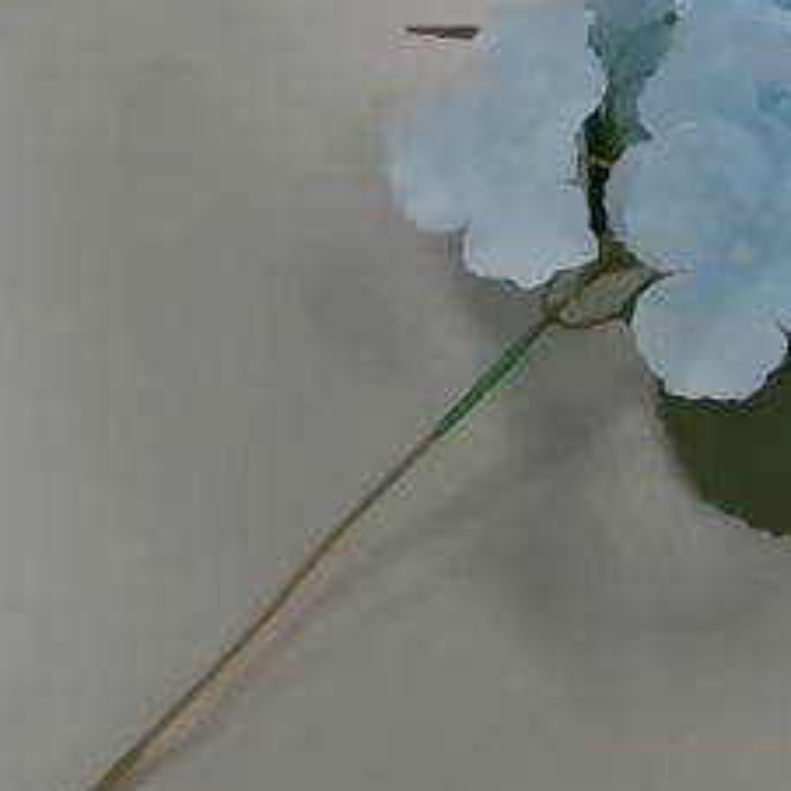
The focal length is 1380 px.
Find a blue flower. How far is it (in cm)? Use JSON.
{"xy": [505, 152], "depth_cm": 31.4}
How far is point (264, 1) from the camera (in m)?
0.550
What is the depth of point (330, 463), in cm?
41.6
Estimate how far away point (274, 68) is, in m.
0.524
